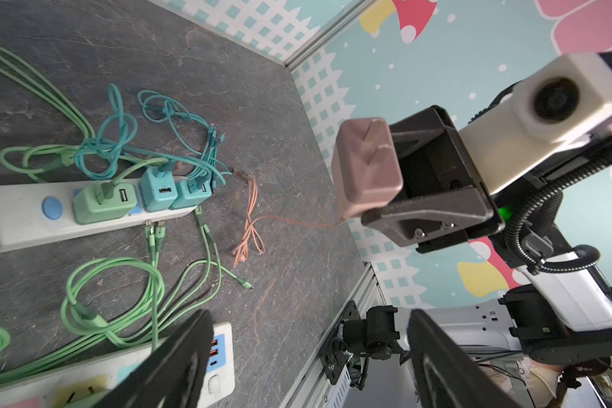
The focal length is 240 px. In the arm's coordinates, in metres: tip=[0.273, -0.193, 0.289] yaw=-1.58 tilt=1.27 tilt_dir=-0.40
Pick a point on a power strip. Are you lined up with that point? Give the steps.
Power strip: pixel (71, 386)
Spot straight below the gripper: (86, 354)
Offset right in the picture ~ -0.008 m
Offset up in the picture ~ -0.023 m
Picture right, in the arm's axes = (cos(yaw), sin(yaw)) = (cos(-1.58), sin(-1.58)) = (-0.009, -1.000)
Picture up, in the arm's axes = (-sin(yaw), cos(yaw)) = (1.000, -0.009)
Move = offset right * picture right + offset up * picture up = -0.008 * (-0.009, -1.000) + (-0.023) * (1.000, -0.009) = (-0.023, 0.008) m
Goal = tip + move = (0.273, -0.193) + (-0.023, 0.008) = (0.250, -0.185) m
Length of the move = sqrt((-0.023)**2 + 0.008**2) = 0.024 m
Lined up (within 0.02 m)? 0.024 >= 0.02, so no
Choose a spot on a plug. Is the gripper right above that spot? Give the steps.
Plug: pixel (156, 183)
Spot straight below the gripper: (86, 354)
Offset right in the picture ~ -0.020 m (as if seen from straight overhead; perspective puts the point's pixel right of the landing spot)
Offset up in the picture ~ 0.149 m
Picture right, in the arm's axes = (cos(yaw), sin(yaw)) = (cos(-1.58), sin(-1.58)) = (-0.009, -1.000)
Picture up, in the arm's axes = (-sin(yaw), cos(yaw)) = (1.000, -0.009)
Move = offset right * picture right + offset up * picture up = -0.020 * (-0.009, -1.000) + 0.149 * (1.000, -0.009) = (0.149, 0.019) m
Goal = tip + move = (0.273, -0.193) + (0.149, 0.019) = (0.422, -0.174) m
Length of the move = sqrt(0.149**2 + 0.019**2) = 0.150 m
Lined up (within 0.02 m)? 0.150 >= 0.02, so no
